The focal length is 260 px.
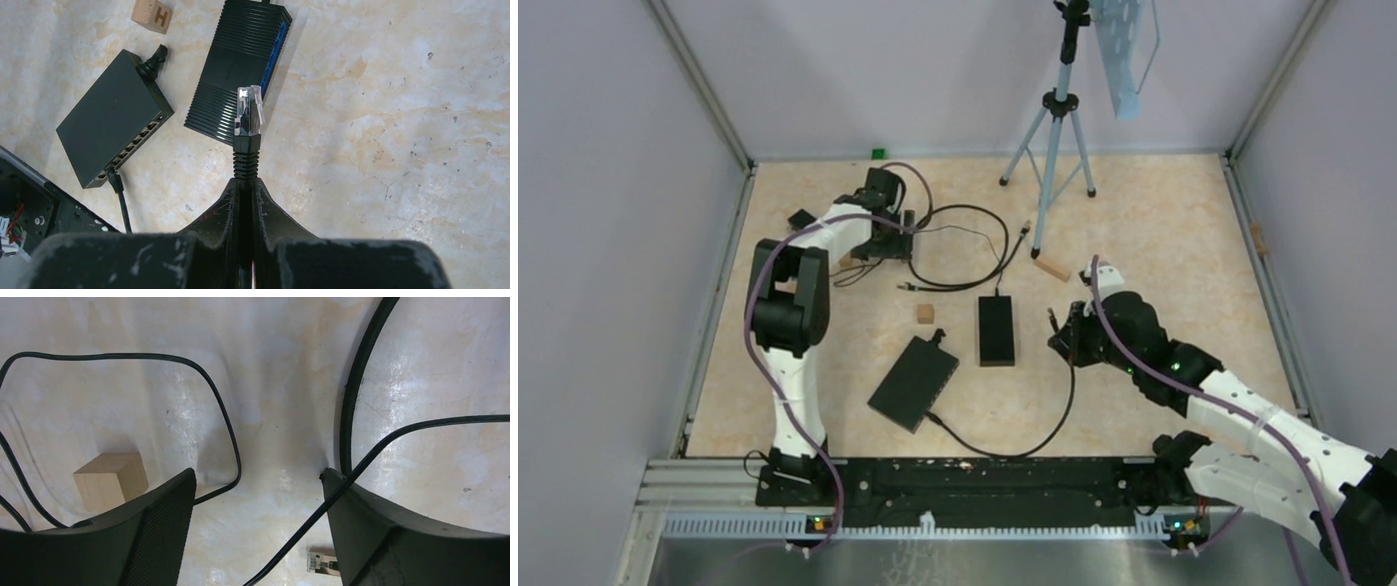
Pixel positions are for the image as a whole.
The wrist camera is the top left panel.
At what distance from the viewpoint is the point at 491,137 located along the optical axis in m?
0.199

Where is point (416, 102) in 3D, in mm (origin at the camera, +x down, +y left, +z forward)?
(-37, -137, 219)

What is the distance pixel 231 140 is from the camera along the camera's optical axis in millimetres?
253

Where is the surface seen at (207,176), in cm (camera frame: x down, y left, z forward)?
(3.4, 5.4, 29.4)

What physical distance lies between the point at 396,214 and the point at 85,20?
1.557ft

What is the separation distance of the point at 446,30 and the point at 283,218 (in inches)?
8.99

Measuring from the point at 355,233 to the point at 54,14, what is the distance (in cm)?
53.2

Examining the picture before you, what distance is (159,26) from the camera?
311mm

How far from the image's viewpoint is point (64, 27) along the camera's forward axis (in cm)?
39.9

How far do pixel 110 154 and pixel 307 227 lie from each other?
248 mm

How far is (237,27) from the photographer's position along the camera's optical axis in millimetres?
255

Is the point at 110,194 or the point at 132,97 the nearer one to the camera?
the point at 132,97

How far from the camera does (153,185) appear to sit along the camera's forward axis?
12.71 inches

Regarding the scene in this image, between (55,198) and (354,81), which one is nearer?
(354,81)

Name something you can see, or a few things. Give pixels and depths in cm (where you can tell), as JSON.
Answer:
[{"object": "flat black switch box", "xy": [110, 129], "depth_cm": 31.9}, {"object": "clear-tipped black cable plug", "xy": [248, 111]}]

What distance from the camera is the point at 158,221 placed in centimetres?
31.7

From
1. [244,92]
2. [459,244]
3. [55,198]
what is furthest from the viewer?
[55,198]

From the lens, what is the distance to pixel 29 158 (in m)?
0.423
